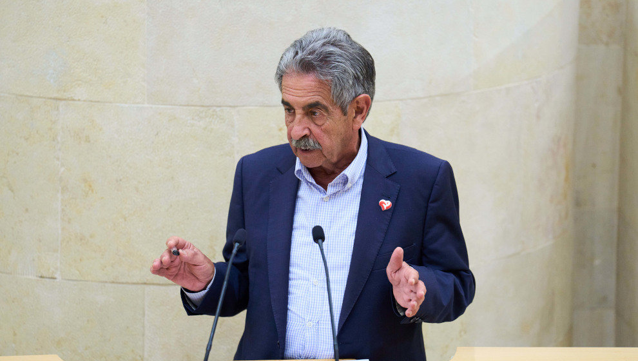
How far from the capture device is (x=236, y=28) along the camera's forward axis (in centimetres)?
732

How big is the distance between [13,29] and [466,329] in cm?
328

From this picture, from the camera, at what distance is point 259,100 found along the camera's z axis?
24.6ft

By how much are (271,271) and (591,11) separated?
5489mm

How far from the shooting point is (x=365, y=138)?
540 cm

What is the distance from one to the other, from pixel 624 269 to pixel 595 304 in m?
0.50

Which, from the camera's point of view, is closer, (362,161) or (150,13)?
(362,161)

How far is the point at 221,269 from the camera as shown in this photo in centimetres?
505

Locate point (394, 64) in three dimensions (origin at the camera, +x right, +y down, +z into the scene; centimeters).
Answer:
(41, -63, 769)

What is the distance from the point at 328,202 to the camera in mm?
5094

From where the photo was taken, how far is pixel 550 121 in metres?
9.10

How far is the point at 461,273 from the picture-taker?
5094 millimetres

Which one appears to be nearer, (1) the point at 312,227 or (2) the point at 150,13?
(1) the point at 312,227

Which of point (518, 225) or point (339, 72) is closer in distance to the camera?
point (339, 72)

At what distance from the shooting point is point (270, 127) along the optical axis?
755 cm

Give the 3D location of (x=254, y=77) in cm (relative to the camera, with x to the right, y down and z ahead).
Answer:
(-34, -55, 745)

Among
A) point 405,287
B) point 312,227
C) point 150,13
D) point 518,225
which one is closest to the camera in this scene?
point 405,287

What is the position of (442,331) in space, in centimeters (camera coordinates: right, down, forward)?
(74, 91, 847)

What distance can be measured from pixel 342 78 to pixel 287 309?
2.68ft

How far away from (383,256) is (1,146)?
3411mm

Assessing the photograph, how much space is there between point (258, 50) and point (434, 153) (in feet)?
4.27

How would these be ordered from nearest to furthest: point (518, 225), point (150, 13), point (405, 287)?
1. point (405, 287)
2. point (150, 13)
3. point (518, 225)

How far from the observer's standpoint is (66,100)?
7.41m
